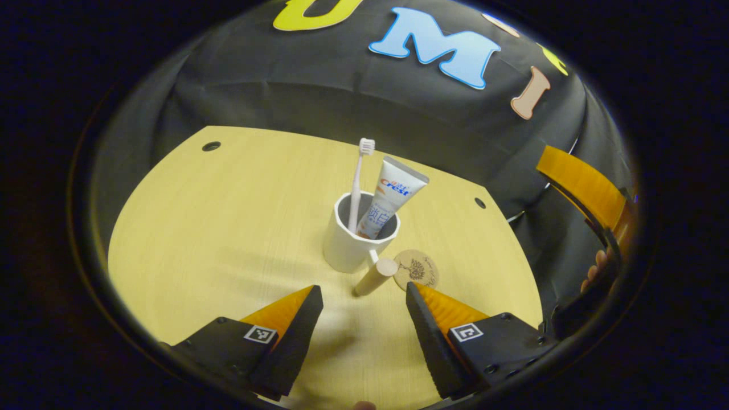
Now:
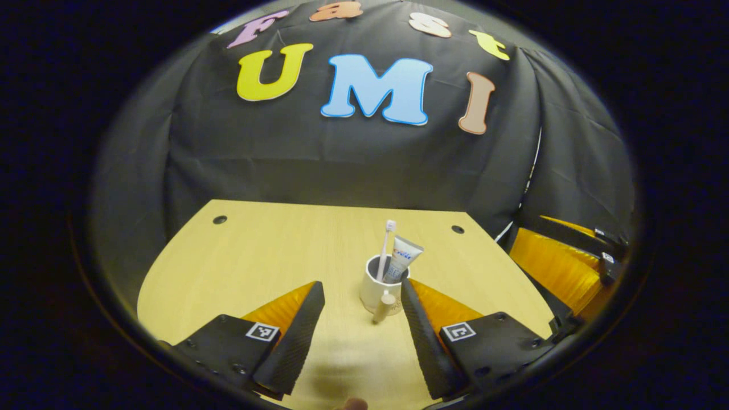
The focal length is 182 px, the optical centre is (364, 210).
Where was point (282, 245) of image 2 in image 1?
[290, 186]
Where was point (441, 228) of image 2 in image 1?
[465, 196]
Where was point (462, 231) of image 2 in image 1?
[484, 206]
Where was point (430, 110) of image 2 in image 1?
[490, 80]
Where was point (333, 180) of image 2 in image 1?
[362, 119]
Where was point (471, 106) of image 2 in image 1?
[526, 93]
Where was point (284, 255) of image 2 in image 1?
[292, 199]
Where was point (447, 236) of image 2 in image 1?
[470, 207]
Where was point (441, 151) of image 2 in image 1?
[485, 120]
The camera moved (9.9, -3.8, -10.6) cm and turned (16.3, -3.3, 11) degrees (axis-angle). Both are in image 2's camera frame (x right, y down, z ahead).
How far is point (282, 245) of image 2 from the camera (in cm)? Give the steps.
Match in image 1: (290, 186)
Lens distortion: too large to triangulate
Estimated depth ≈ 47.1 cm
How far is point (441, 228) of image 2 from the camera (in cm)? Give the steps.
Match in image 1: (465, 196)
Lens distortion: too large to triangulate
Estimated depth ≈ 68.5 cm
